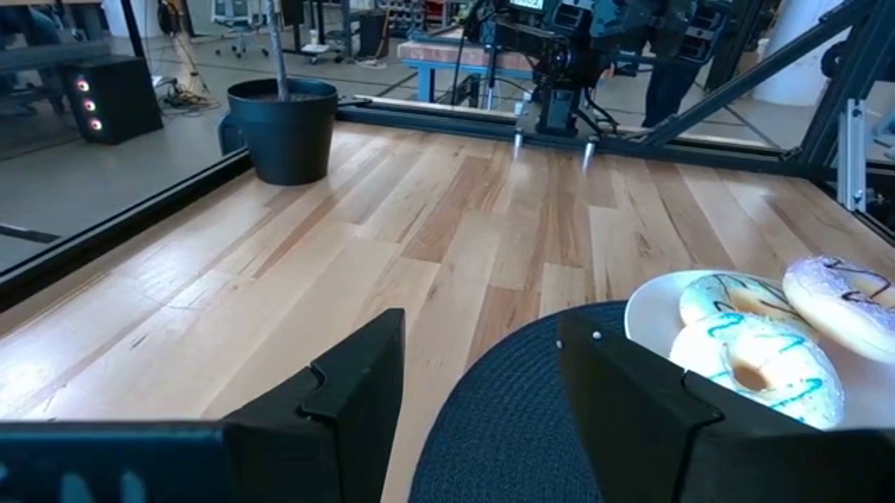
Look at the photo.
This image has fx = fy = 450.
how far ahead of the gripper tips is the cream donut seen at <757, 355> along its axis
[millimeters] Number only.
129
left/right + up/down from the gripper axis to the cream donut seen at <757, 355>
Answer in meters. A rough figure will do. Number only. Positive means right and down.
0.17, 0.09
